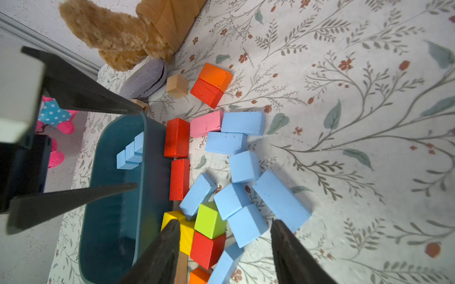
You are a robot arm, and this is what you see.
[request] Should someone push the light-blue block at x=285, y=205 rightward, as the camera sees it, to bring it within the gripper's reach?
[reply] No
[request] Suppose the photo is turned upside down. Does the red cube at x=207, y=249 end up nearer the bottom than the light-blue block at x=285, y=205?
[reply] No
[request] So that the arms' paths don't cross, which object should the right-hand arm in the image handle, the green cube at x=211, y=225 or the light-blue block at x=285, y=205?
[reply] The light-blue block
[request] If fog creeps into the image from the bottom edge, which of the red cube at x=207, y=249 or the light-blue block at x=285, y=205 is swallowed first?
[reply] The red cube
